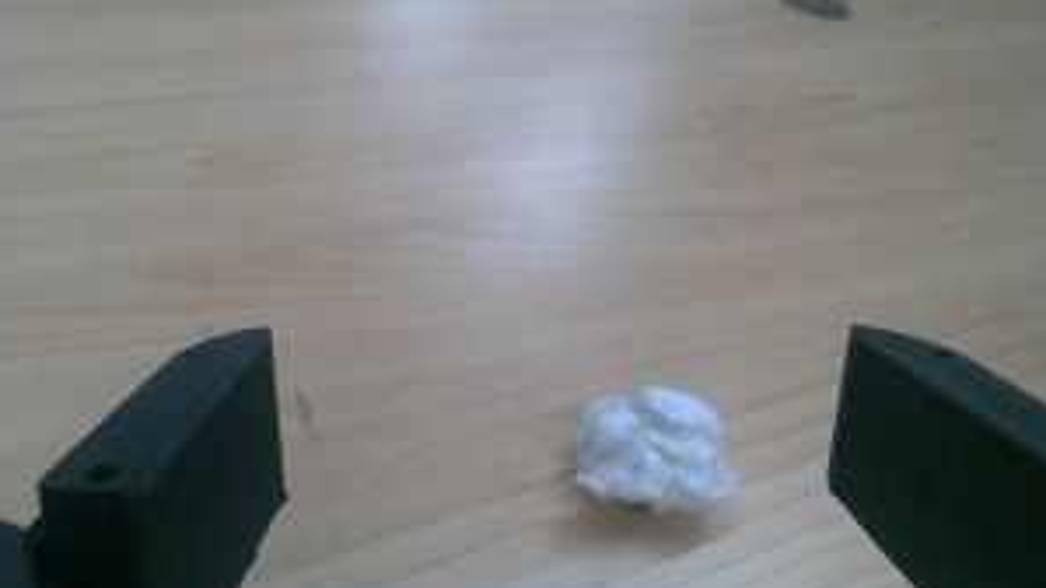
To grasp the paper wad at x=655, y=446, the gripper must open about 3.6 centimetres.
The camera's distance to the desk at x=439, y=134 comes out to 30.6 centimetres.
Measured from the camera, the paper wad at x=655, y=446 is 18.3 centimetres away.
